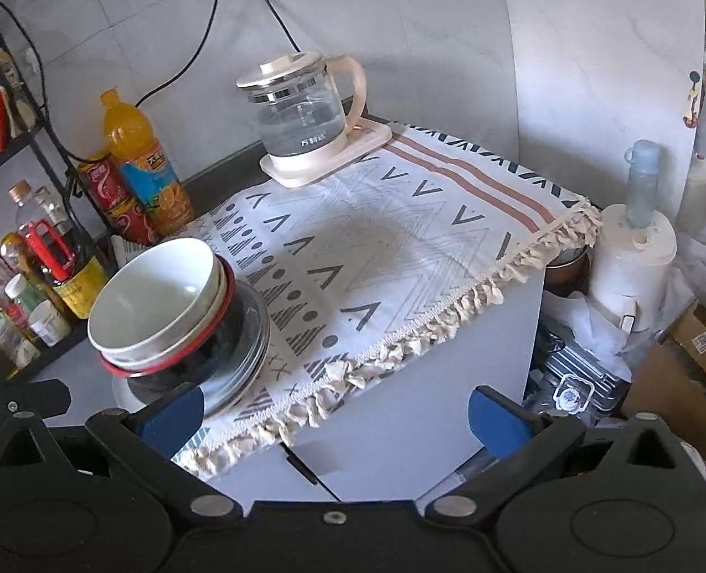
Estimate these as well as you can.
camera depth of pixel (503,133) (mm):
1148
camera depth of the white juicer near (633,266) (mm):
725
camera depth of pixel (25,335) (mm):
517
camera depth of pixel (395,189) (mm):
597
camera depth of pixel (92,247) (mm):
490
camera depth of pixel (579,92) (mm):
899
